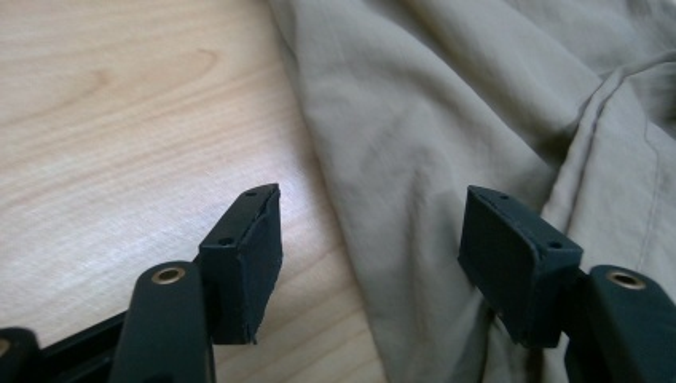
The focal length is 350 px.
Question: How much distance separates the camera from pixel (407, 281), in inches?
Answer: ~3.9 in

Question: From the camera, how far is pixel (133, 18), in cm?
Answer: ~14.6 cm

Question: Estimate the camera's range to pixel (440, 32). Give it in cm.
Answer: ~15.7 cm

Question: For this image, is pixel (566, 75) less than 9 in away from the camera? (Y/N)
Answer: Y

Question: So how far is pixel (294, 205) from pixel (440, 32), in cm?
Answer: ~10.5 cm

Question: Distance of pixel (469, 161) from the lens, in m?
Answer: ~0.133 m

